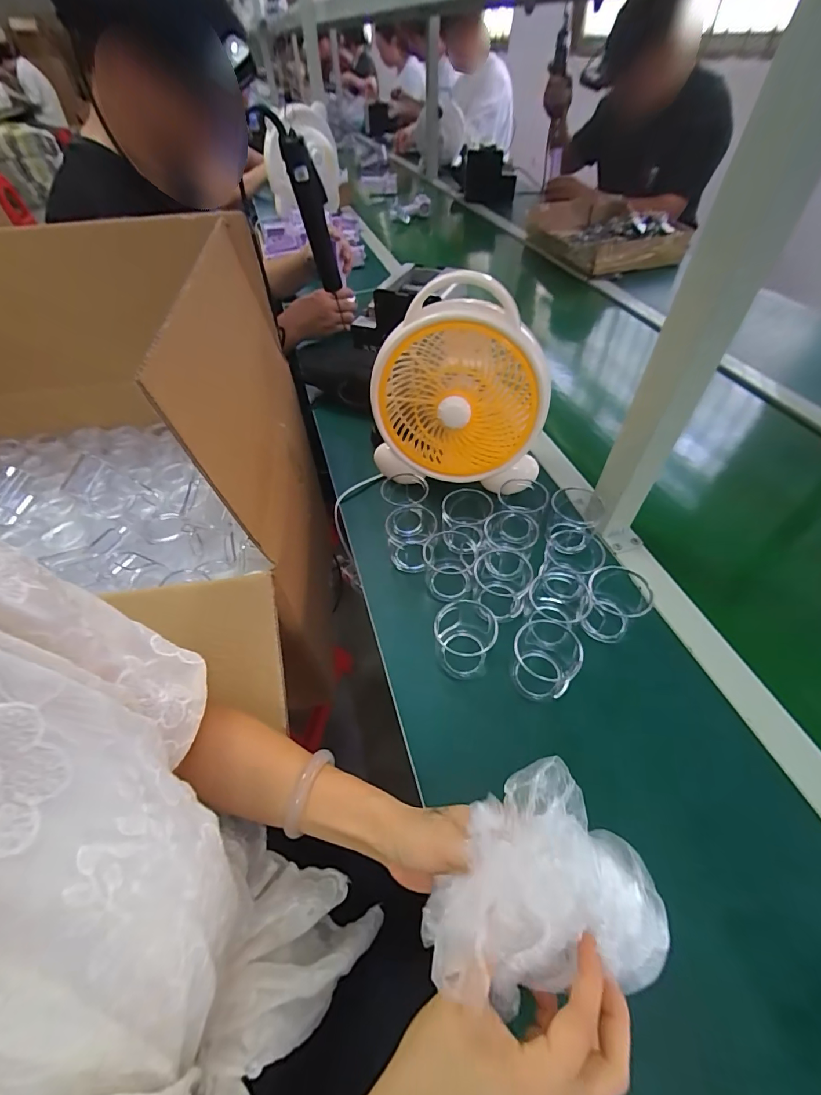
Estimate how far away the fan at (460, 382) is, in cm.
52.7
